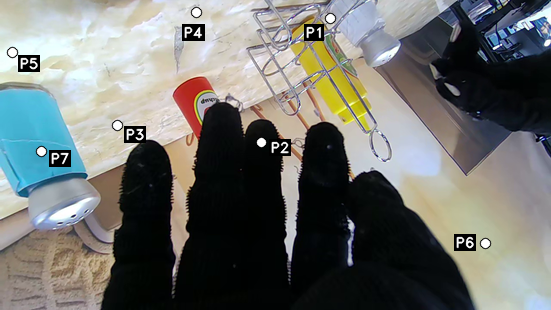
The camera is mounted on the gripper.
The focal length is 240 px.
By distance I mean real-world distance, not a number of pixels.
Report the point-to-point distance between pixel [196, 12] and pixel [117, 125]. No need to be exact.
Somewhere around 17 centimetres.
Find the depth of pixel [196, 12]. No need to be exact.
I'd estimate 18 centimetres.
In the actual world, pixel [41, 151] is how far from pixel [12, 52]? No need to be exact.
They're about 6 centimetres apart.
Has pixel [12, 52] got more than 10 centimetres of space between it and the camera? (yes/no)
yes
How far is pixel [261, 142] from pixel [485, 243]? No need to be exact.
Best guess: 78 centimetres.
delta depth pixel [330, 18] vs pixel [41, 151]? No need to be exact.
By about 16 centimetres.
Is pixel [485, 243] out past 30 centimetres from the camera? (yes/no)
yes
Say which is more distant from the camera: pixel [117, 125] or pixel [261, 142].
Pixel [117, 125] is more distant.
